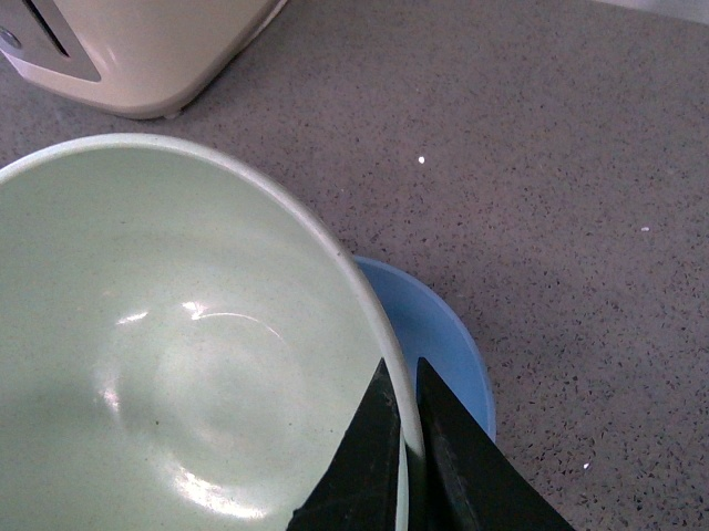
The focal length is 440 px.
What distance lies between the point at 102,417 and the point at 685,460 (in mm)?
249

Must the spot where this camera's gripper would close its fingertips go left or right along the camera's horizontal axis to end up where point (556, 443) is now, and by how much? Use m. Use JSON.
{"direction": "right", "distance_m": 0.089}

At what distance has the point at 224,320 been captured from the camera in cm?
13.8

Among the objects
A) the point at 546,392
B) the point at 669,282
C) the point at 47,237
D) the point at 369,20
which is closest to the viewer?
the point at 47,237

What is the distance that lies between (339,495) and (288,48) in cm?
35.7

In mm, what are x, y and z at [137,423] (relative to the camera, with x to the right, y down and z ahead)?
(-70, 49, 142)

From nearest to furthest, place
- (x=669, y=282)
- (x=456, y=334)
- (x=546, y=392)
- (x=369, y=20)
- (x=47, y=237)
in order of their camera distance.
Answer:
(x=47, y=237) < (x=456, y=334) < (x=546, y=392) < (x=669, y=282) < (x=369, y=20)

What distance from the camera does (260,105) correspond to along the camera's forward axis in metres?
0.319

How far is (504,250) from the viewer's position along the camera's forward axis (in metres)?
0.260

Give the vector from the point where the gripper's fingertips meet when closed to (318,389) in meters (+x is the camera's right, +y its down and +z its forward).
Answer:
(-0.018, 0.012, 0.028)

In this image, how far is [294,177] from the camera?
11.39 inches

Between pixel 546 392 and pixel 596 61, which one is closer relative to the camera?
pixel 546 392

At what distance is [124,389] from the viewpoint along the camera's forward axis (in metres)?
0.142

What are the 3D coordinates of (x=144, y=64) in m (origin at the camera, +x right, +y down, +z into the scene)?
(-0.127, -0.125, 0.264)

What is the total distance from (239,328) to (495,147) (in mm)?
230

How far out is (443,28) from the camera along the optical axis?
1.162 feet

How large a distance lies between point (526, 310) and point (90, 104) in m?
0.308

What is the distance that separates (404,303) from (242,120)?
19.8 cm

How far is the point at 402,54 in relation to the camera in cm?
34.1

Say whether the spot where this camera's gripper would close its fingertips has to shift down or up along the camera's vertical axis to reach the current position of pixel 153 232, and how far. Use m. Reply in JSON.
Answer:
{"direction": "up", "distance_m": 0.033}

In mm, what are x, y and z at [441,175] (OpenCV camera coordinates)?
(56, -62, 287)

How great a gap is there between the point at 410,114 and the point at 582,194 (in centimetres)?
12.7

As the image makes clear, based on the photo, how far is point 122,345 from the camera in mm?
142

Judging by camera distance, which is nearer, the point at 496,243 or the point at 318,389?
the point at 318,389

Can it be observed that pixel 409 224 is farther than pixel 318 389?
Yes

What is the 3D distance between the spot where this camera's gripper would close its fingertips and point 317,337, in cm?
3.1

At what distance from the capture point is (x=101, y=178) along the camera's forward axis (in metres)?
0.103
